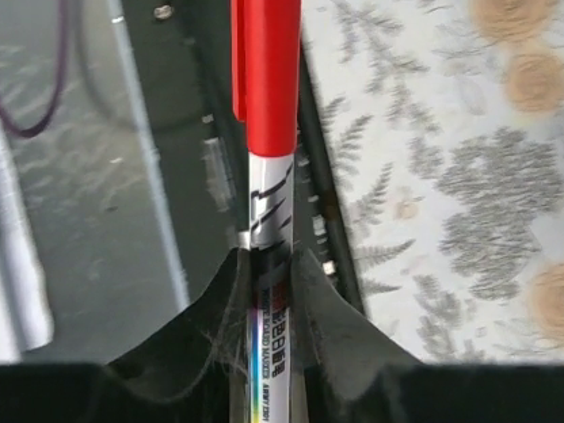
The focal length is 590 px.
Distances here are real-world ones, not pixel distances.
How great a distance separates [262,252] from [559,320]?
0.206m

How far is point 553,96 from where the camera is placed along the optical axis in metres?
0.269

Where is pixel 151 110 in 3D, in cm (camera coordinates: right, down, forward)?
(-9.3, -7.2, 41.1)

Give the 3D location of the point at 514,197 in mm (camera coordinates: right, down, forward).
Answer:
(113, -7, 285)

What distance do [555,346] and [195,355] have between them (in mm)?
253

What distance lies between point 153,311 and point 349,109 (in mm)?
217

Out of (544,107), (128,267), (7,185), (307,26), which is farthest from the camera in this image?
(7,185)

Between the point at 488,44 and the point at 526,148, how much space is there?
0.054 m

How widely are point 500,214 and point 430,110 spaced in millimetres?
64

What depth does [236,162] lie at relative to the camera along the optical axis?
0.376m

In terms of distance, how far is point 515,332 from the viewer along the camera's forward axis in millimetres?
294

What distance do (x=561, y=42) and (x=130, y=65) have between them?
0.284m

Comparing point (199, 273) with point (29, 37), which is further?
point (29, 37)

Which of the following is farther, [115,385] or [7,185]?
[7,185]

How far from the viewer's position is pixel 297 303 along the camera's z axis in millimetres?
103

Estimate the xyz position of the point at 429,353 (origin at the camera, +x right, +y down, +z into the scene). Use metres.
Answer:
(0.079, 0.077, 0.321)

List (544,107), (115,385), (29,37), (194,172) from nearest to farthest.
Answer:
(115,385) → (544,107) → (194,172) → (29,37)

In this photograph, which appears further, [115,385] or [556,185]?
[556,185]

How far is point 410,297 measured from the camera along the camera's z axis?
1.060 feet

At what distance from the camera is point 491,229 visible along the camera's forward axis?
29.4cm

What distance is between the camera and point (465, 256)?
0.993ft

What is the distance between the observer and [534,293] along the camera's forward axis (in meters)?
0.286

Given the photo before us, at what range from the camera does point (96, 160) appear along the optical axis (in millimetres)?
453
